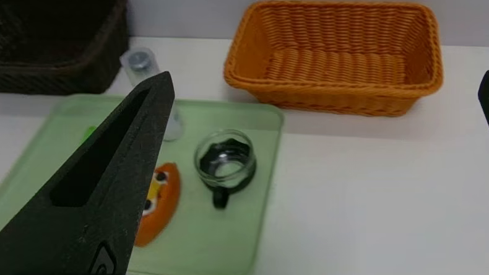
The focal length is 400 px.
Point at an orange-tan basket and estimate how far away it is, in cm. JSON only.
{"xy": [337, 55], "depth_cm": 67.3}
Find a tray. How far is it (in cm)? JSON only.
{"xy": [238, 247], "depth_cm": 47.1}
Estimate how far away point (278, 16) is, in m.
0.66
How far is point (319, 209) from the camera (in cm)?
49.5
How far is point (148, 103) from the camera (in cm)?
10.0
